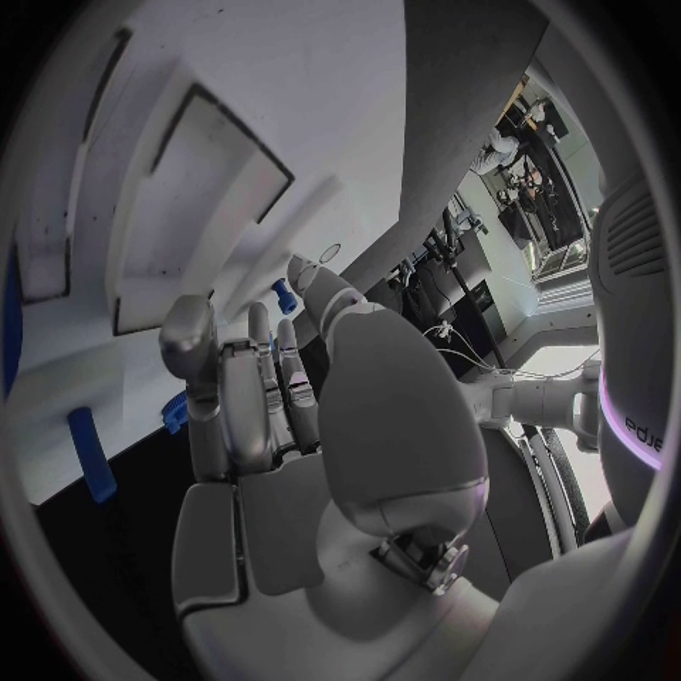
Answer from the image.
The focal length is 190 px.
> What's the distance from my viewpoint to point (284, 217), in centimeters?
Depth: 9.2 cm.
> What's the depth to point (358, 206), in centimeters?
13.3 cm.
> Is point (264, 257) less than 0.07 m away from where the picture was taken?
No
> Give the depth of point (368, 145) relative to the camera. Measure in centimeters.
About 8.3 cm.
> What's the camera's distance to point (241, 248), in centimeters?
Estimated at 8.9 cm.
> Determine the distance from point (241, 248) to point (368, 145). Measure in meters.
The distance is about 0.082 m.
